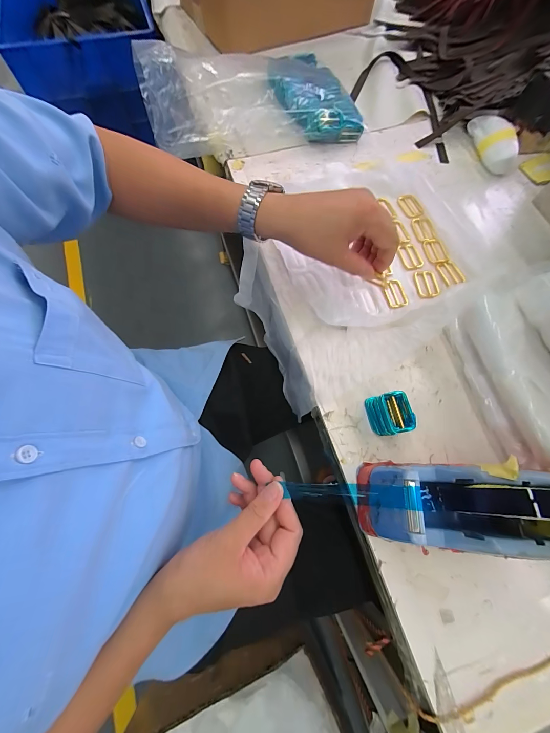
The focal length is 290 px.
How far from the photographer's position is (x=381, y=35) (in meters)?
0.641

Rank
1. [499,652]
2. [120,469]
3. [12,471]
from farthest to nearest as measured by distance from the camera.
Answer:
[499,652] → [120,469] → [12,471]

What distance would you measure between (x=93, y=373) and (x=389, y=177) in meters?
0.505

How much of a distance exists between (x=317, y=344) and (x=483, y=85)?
61.5 centimetres

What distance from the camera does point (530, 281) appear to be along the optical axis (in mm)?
329

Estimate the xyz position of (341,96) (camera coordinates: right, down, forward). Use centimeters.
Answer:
(11.9, -47.9, 51.3)

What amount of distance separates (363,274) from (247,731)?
33.20 inches

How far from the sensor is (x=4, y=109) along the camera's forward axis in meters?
0.228

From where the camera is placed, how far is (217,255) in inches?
55.03

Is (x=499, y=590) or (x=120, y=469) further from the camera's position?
(x=499, y=590)

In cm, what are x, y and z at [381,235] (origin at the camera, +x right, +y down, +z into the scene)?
(11.6, -14.3, 31.4)

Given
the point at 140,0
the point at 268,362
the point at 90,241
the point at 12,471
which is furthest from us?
the point at 140,0

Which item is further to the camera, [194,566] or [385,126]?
[385,126]

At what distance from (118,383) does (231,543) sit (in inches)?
6.65

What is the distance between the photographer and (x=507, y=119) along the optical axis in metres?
0.507

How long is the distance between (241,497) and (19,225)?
1.055 ft

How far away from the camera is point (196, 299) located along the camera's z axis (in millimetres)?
1372

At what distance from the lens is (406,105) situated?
1.839 ft

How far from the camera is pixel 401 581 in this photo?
0.290 metres

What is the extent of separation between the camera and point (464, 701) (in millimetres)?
253

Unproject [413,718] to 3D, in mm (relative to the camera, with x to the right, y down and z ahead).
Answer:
(133, 340, 271)

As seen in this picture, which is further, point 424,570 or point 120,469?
point 424,570

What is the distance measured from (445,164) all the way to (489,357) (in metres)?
0.394
